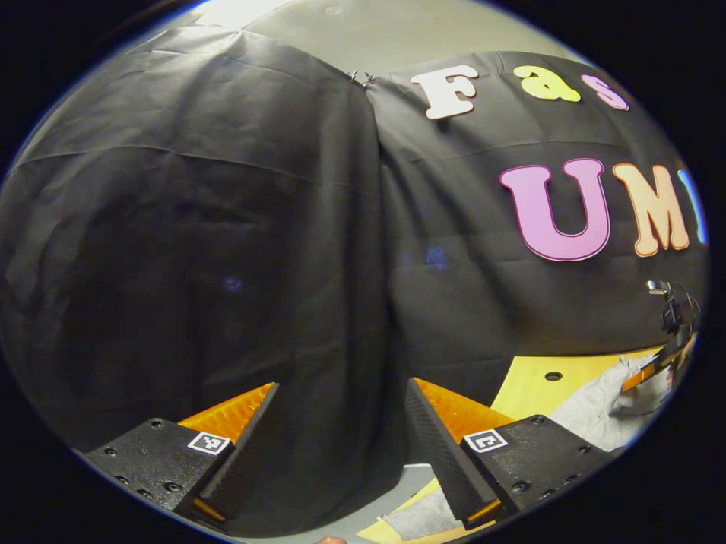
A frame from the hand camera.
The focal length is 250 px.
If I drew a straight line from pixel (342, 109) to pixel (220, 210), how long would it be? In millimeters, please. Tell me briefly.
Roughly 570 millimetres in a straight line.
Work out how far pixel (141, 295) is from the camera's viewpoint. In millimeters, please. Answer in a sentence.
That's 193 millimetres.
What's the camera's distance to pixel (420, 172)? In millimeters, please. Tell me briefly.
725 millimetres from the camera.
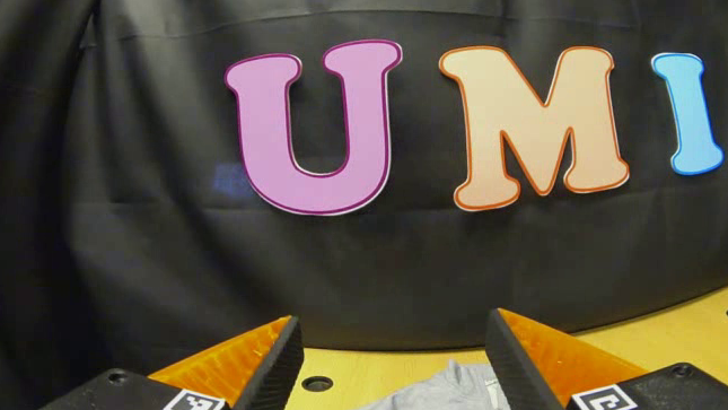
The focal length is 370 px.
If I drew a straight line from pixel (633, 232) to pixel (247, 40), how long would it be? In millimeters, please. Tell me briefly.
Roughly 815 millimetres in a straight line.
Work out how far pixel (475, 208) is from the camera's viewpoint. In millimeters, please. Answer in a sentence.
That's 567 millimetres.
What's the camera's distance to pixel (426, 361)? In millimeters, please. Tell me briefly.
595 millimetres from the camera.
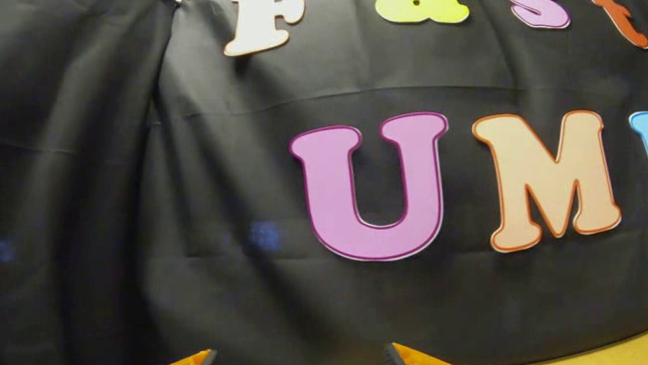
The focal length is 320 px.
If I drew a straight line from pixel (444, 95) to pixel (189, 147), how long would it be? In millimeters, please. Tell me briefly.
Roughly 599 millimetres in a straight line.
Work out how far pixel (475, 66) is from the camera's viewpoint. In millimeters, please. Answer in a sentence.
That's 610 millimetres.
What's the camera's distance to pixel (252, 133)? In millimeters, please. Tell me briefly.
714 millimetres from the camera.
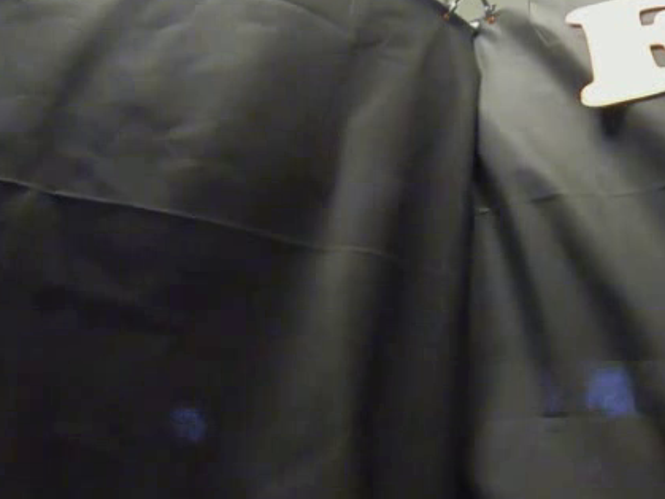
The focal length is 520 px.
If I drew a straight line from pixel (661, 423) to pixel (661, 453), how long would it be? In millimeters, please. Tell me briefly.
Roughly 49 millimetres in a straight line.
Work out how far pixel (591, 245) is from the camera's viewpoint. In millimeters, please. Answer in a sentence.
That's 694 millimetres.
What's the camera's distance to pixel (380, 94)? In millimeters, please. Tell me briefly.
713 millimetres from the camera.
